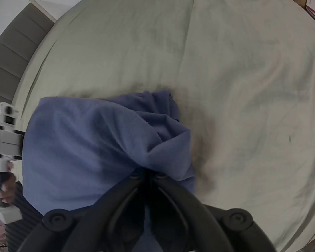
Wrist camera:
How far is the spot at pixel (163, 101) from me, looking through this camera? No need to be exact.
About 0.12 m.
Quick one: depth of the spot at pixel (77, 86)? No need to be exact.
About 0.17 m.
Camera distance of the spot at pixel (197, 61)? No need to be exact.
About 0.12 m.
distance from camera to the spot at pixel (220, 120)? No need to be exact.
About 0.11 m.
